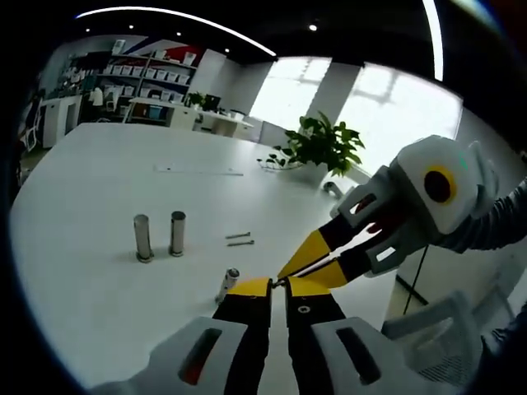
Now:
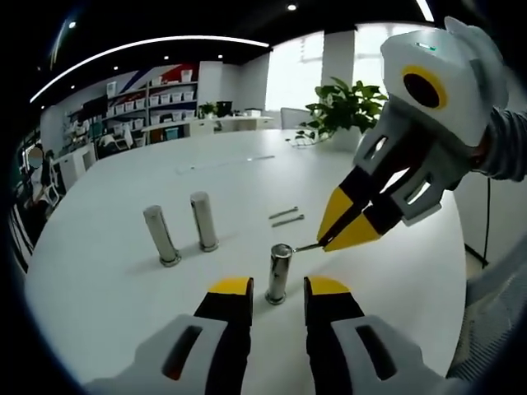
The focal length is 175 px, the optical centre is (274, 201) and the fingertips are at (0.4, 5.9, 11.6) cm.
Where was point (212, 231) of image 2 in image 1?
[182, 242]
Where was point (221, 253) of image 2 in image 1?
[187, 261]
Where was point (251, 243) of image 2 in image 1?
[210, 258]
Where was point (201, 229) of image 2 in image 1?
[174, 239]
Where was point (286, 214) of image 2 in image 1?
[240, 237]
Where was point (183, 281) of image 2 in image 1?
[154, 281]
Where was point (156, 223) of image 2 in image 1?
[141, 227]
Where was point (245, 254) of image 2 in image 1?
[204, 266]
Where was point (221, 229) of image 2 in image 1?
[187, 238]
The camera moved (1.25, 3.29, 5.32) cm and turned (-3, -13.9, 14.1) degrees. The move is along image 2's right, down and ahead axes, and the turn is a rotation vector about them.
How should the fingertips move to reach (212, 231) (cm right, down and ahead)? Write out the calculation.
Same point in image 1: (182, 242)
Lens distortion: too large to triangulate
Estimated depth ≈ 17.8 cm
Right of the camera ≈ -6.8 cm
Down from the camera ≈ 3.2 cm
Offset = (right, down, depth) - fingertips = (-6.8, 3.2, 17.8) - (0.4, 5.9, 11.6) = (-7.2, -2.7, 6.2) cm
Between the fingers? no
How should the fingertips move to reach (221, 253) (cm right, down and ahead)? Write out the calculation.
Same point in image 1: (187, 261)
Lens distortion: too large to triangulate
Estimated depth ≈ 18.2 cm
Right of the camera ≈ -5.9 cm
Down from the camera ≈ 5.8 cm
Offset = (right, down, depth) - fingertips = (-5.9, 5.8, 18.2) - (0.4, 5.9, 11.6) = (-6.3, -0.1, 6.6) cm
Between the fingers? no
